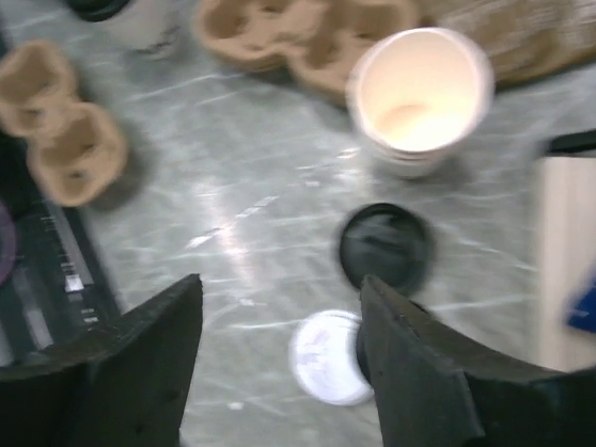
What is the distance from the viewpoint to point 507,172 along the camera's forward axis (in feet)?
1.33

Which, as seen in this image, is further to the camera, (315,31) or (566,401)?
(315,31)

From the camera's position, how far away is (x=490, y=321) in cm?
39.1

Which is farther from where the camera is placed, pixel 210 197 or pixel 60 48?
pixel 60 48

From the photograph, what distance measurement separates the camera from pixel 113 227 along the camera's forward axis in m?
0.49

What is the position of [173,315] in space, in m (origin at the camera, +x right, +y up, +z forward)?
(-0.034, -0.025, 0.115)

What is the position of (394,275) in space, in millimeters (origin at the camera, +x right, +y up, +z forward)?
(93, -51, 406)

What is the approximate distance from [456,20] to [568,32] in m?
0.10

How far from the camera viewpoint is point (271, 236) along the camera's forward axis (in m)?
0.45

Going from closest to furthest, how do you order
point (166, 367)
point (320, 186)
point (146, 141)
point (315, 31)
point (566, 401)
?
point (566, 401), point (166, 367), point (315, 31), point (320, 186), point (146, 141)

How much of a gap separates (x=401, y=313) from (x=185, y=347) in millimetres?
66

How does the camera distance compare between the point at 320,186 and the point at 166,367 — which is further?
the point at 320,186

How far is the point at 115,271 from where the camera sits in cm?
48.0

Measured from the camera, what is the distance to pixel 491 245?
399 millimetres

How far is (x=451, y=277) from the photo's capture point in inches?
15.86

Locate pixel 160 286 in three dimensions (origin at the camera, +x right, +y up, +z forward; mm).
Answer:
(-153, -70, 465)

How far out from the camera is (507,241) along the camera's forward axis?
396 mm

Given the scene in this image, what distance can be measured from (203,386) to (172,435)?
35.1 centimetres

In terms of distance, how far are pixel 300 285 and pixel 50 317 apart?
30.2cm

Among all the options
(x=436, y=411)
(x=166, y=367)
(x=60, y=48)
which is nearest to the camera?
(x=436, y=411)

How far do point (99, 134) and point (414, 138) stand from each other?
36.0cm

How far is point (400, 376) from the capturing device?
0.10m

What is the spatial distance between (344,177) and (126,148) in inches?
10.27
